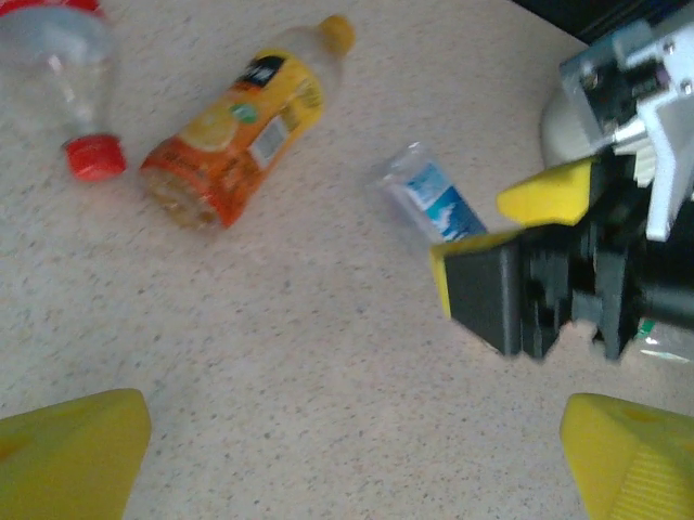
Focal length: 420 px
- Seen from the camera, which is farther off, point (229,194) or point (612,291)?
A: point (612,291)
B: point (229,194)
- B
- Compute the depth of the orange bottle at (244,119) in camera coordinates.
A: 5.2 inches
B: 20.0 inches
C: 39.2 inches
D: 10.2 inches
- D
- Which is farther away in this picture, point (342,25) or point (444,124)?
A: point (342,25)
B: point (444,124)
- B
- How far from the camera would you say point (52,96) is?
A: 17.3 inches
B: 9.4 inches
- B
- Distance of point (308,157) from the lens?
A: 24.4 inches
B: 13.6 inches
- B
